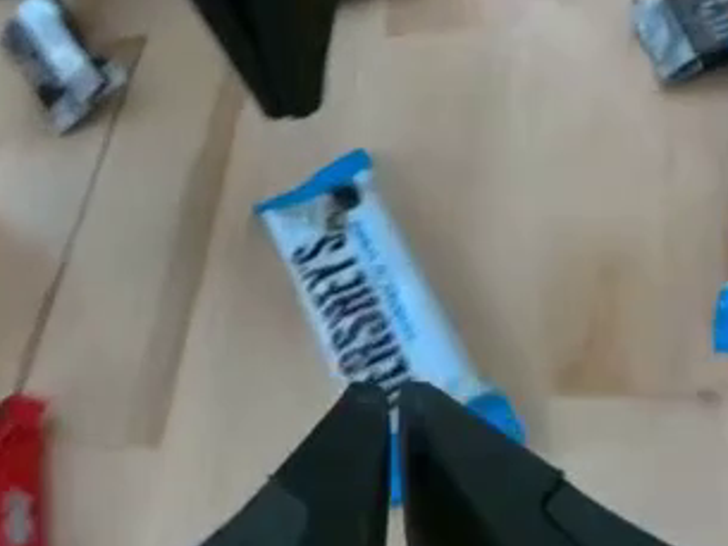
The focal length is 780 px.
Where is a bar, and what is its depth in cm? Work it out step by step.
Location: (364, 296)
Endpoints: (329, 359), (435, 298)
Size in pixels = sqrt((435 - 329)^2 + (359 - 298)^2) = 122 px
True size ≈ 2.8 cm
Depth = focal length * true size / size in pixels = 780 * 2.8 / 122 = 17.9 cm
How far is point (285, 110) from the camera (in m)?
0.187
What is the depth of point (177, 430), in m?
0.181
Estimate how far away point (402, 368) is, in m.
0.166
